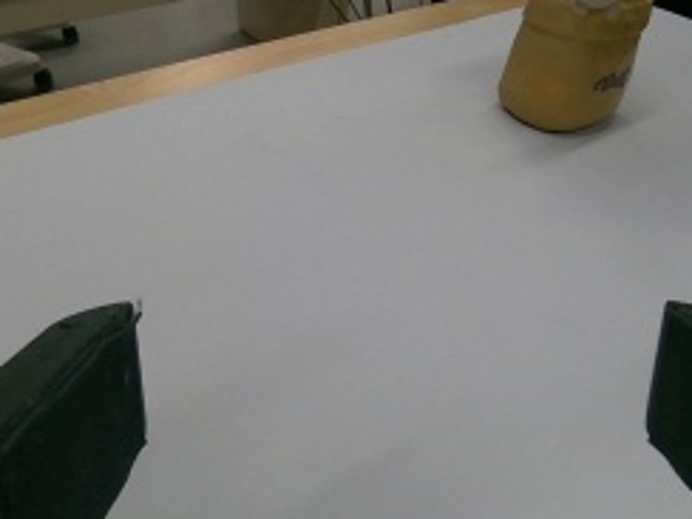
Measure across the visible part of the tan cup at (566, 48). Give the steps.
Real size ≈ 7.3 cm
Endpoints: (519, 32), (629, 69)
Size in the image = √((629 - 519)² + (69 - 32)²) = 116 px
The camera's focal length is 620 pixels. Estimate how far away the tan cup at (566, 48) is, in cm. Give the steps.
Distance from the camera = focal length × real size / size in the image = 620 × 7.3 / 116 = 39.0 cm
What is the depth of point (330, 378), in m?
0.251
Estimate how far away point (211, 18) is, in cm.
220.7
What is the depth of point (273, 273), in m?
0.297
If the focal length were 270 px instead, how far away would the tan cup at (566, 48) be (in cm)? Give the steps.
Distance from the camera = focal length × real size / size in the image = 270 × 7.3 / 116 = 17.0 cm
